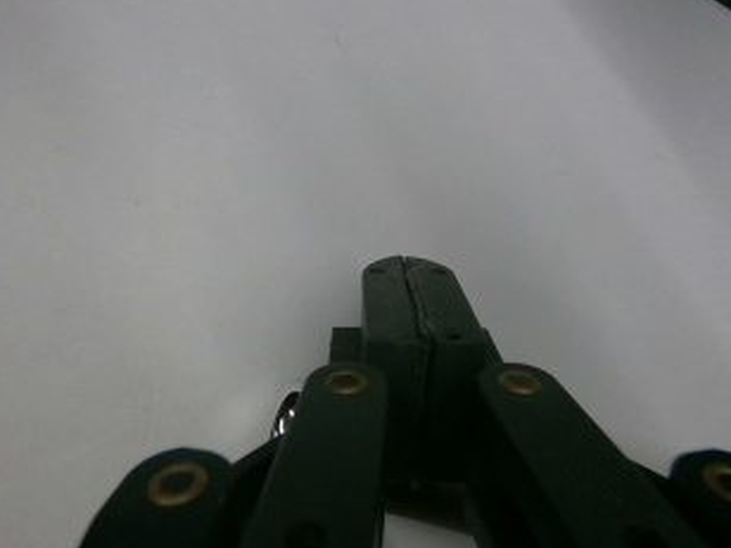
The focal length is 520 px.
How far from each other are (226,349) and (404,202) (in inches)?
2.13

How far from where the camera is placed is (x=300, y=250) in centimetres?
12.0

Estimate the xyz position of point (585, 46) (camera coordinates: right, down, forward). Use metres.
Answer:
(0.062, -0.064, 0.144)

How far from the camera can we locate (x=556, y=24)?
0.14m

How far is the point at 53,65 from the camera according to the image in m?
0.13

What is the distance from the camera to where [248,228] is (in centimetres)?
12.1

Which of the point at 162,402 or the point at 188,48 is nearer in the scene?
the point at 162,402

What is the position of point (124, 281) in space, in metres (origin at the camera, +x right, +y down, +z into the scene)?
(-0.054, 0.002, 0.115)

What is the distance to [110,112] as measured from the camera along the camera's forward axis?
0.13 meters

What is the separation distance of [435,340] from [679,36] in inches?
5.23

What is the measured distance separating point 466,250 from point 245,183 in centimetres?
5.5

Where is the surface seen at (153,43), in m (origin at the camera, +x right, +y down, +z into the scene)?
(-0.056, -0.061, 0.133)

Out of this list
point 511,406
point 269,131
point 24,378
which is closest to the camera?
point 511,406

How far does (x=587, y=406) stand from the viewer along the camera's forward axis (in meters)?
0.12

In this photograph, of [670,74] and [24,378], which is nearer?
[24,378]

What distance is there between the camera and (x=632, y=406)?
0.12 meters

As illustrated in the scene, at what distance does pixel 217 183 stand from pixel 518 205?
7.4cm

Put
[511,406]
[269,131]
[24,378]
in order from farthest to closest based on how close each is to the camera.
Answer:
[269,131]
[24,378]
[511,406]

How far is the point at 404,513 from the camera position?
88mm

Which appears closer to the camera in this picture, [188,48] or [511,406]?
[511,406]

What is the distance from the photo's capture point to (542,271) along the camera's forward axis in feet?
0.40

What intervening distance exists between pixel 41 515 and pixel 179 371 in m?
0.04

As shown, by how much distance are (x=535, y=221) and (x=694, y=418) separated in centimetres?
5.7
